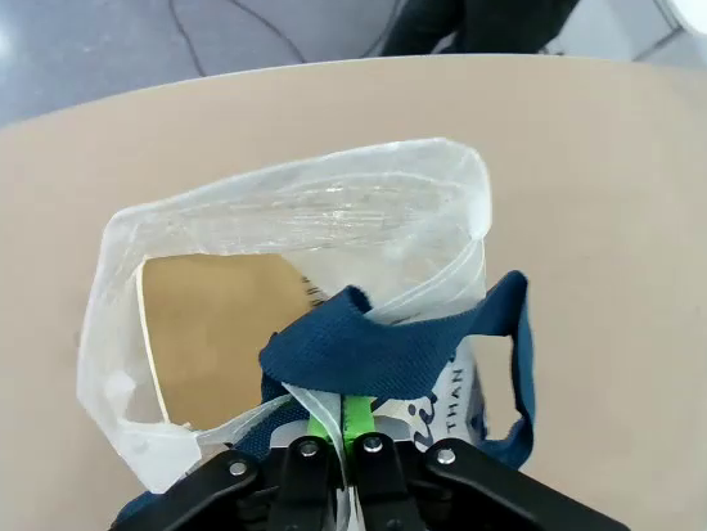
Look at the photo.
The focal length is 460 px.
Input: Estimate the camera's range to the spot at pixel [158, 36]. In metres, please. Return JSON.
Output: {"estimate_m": 1.252}
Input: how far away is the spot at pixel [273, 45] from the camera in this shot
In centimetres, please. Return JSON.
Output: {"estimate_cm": 133.0}
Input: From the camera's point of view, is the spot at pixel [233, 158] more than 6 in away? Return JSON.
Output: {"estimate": true}
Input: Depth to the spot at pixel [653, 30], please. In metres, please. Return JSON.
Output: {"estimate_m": 1.109}
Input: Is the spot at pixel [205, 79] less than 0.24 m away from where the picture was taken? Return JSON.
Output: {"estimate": false}
